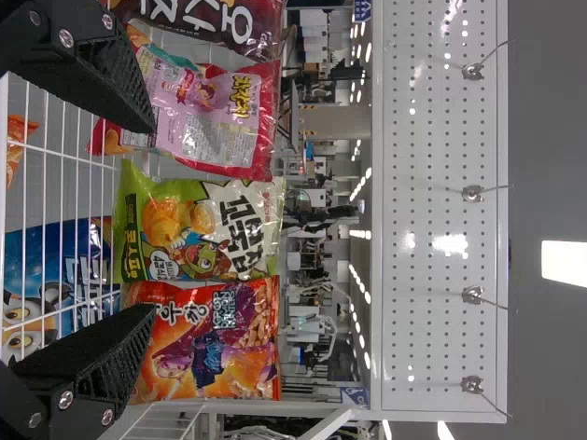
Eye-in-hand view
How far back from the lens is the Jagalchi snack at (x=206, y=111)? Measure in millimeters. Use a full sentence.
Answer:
The photo places the Jagalchi snack at (x=206, y=111) at a depth of 488 mm.
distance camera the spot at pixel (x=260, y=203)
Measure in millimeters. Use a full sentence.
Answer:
The camera depth at the spot at pixel (x=260, y=203) is 523 mm.
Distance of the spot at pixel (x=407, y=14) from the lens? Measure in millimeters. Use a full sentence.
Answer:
The estimated depth of the spot at pixel (x=407, y=14) from the camera is 521 mm.
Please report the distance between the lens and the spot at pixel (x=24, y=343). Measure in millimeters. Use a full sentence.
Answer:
The spot at pixel (x=24, y=343) is at a depth of 488 mm.
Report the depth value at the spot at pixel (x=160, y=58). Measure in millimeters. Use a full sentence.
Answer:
The spot at pixel (x=160, y=58) lies at roughly 475 mm from the camera.
